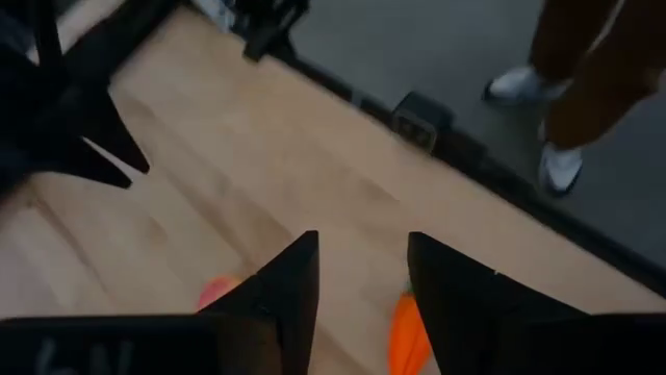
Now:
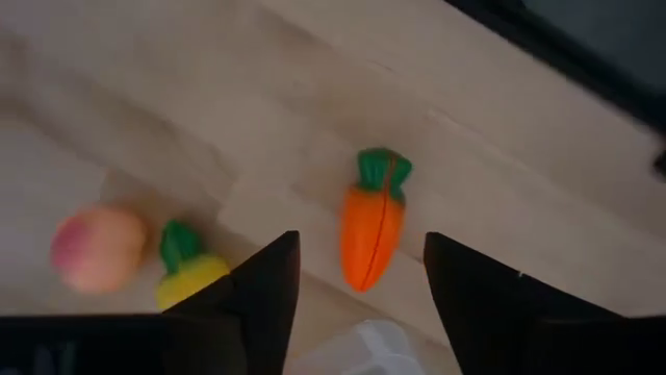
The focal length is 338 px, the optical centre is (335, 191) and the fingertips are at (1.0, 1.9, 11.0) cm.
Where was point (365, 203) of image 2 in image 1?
[406, 313]
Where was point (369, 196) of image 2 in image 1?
[410, 308]
